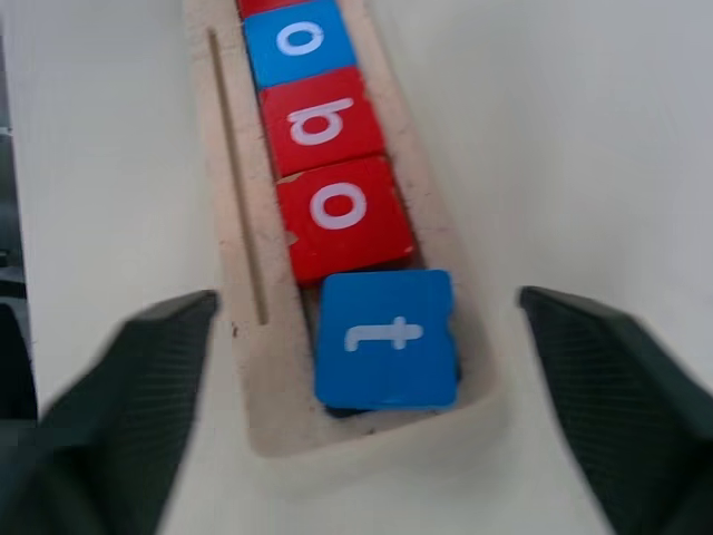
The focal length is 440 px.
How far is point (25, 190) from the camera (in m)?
0.15
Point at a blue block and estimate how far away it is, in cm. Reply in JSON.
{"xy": [384, 346], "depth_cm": 9.8}
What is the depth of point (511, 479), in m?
0.10
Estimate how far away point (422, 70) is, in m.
0.14
